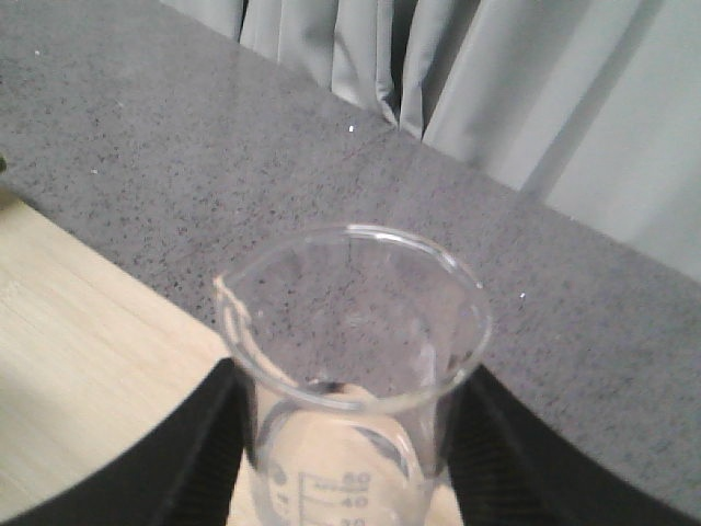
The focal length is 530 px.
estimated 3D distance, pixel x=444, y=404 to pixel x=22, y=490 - 16.0 cm
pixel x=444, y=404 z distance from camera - 10.3 cm
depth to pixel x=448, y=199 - 45.1 cm
